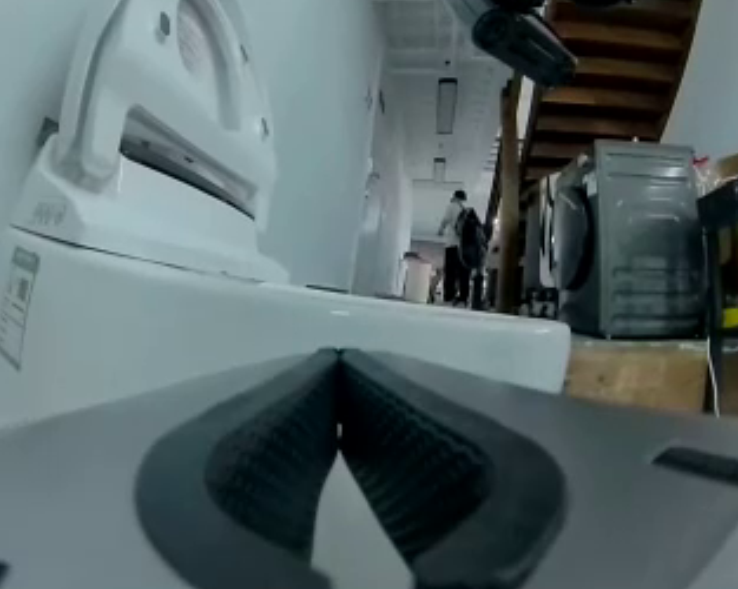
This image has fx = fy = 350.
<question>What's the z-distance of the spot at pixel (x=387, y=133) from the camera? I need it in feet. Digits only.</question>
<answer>10.9</answer>
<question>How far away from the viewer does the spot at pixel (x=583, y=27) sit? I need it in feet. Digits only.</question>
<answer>6.6</answer>
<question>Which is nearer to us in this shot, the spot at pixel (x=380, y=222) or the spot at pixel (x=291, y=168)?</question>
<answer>spot at pixel (x=291, y=168)</answer>
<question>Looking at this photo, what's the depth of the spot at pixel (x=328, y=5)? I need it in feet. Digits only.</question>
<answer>4.4</answer>
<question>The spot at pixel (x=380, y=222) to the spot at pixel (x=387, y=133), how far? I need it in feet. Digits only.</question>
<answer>3.0</answer>
